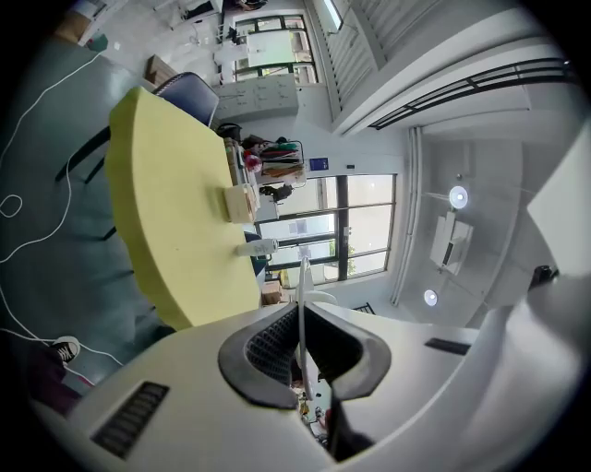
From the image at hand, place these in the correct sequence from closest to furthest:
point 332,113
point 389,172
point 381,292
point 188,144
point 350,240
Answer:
point 188,144, point 332,113, point 389,172, point 350,240, point 381,292

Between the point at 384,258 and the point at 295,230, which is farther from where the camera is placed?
the point at 384,258

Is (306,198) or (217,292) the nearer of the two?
(217,292)

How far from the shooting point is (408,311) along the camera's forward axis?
4.242m

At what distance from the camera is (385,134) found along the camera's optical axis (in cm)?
297.1

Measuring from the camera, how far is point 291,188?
301.8 cm

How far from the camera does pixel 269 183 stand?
3.241 m

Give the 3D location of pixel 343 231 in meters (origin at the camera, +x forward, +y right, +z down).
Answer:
(4.141, 1.406, -0.078)

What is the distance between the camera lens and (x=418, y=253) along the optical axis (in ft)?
13.384

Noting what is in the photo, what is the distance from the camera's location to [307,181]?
357.3 centimetres

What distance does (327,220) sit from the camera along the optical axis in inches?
159.33

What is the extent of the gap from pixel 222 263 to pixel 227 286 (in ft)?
0.390

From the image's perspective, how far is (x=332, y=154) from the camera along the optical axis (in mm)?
3115

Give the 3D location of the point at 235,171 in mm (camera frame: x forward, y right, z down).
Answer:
(1998, -976, -991)

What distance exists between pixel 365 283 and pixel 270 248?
16.192 feet

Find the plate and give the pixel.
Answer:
[304,277]

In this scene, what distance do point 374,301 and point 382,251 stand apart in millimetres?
2230

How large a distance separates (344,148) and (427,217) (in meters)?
3.526
